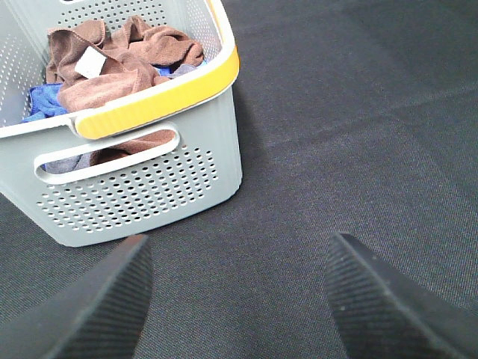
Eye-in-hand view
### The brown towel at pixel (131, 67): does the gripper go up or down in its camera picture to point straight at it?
Up.

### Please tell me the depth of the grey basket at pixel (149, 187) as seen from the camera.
362 mm.

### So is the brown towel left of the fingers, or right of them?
Left.

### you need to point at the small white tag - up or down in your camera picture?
Up.

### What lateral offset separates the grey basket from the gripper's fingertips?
Left: 83 mm.

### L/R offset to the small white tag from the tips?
Left: 169 mm.

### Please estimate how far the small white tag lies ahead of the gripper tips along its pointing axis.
355 mm.

